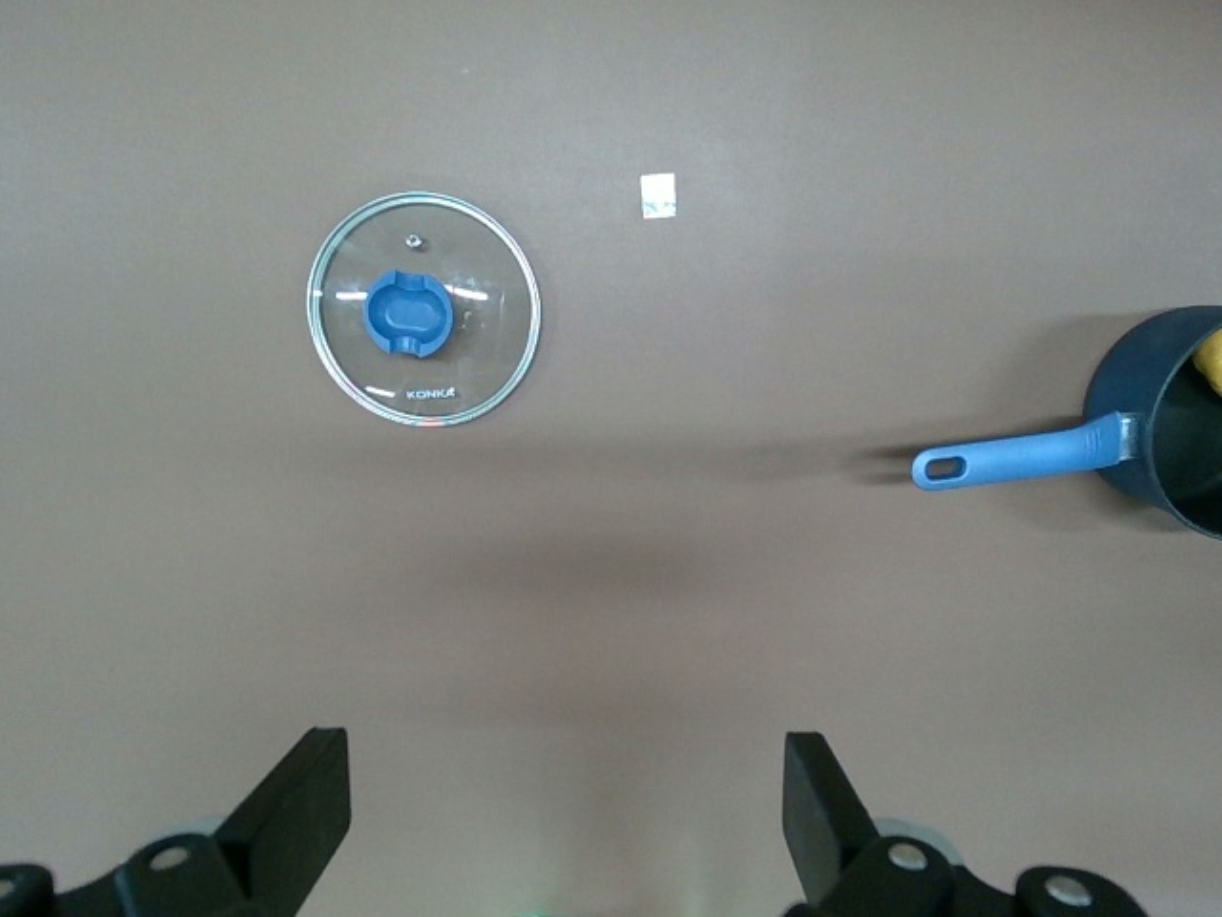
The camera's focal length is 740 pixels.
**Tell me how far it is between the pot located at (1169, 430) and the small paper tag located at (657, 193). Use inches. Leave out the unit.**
17.8

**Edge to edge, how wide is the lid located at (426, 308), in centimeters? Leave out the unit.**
17.4

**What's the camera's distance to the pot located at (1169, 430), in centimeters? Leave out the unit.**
59.2

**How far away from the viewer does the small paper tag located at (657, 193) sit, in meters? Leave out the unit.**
0.542

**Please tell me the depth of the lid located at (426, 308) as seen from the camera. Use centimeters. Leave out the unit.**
51.3

